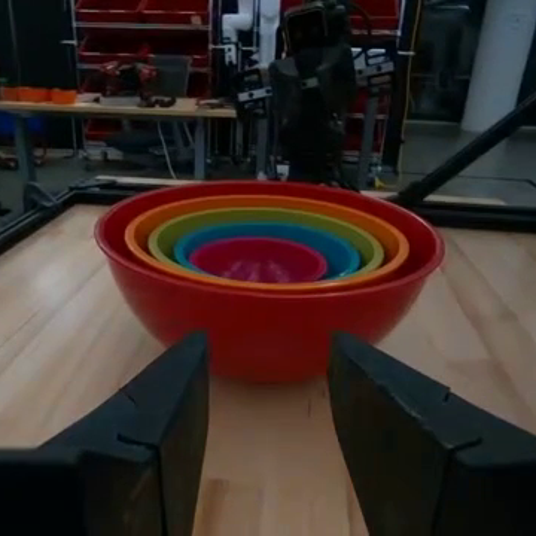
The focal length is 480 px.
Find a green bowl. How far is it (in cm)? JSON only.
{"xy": [182, 225], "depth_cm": 44.4}
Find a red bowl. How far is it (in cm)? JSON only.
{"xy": [268, 329], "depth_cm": 28.4}
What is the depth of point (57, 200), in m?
0.734
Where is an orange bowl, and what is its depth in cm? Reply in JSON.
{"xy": [139, 230], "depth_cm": 40.3}
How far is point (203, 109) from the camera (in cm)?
266.2
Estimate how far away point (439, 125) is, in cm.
477.0
